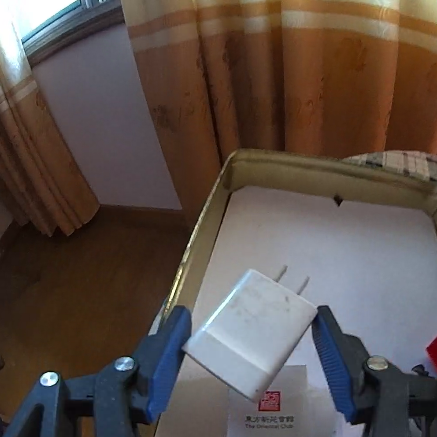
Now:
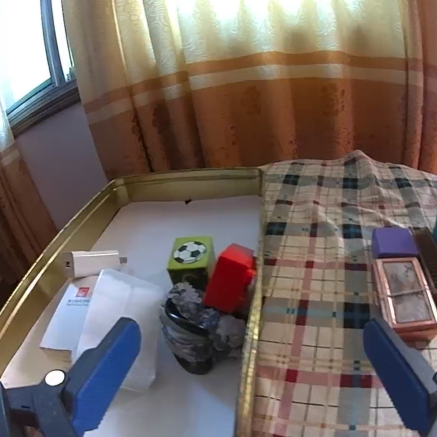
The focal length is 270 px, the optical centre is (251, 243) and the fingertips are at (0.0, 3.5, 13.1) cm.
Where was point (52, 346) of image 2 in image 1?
out of view
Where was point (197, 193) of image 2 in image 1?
[352, 188]
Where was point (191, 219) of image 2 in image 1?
[352, 232]
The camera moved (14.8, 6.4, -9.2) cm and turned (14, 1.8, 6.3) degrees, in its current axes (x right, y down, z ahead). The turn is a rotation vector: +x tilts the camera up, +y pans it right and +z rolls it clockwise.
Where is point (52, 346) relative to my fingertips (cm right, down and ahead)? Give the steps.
Same point in image 1: out of view, so can't triangulate
Estimated depth ≈ 14.1 cm
Right of the camera ≈ -14.0 cm
Down from the camera ≈ 7.3 cm
Offset = (right, down, depth) - fingertips = (-14.0, 7.3, 14.1) - (0.0, 3.5, 13.1) = (-14.0, 3.8, 1.0) cm
If I closed now, would that point be between the fingertips? no
